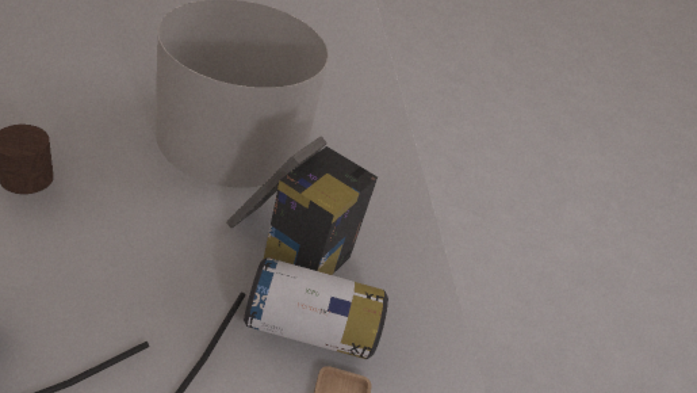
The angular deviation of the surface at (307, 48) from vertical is 0°.
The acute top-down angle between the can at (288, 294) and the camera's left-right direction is 9°.
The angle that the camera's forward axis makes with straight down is 50°.
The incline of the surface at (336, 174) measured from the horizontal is 0°.
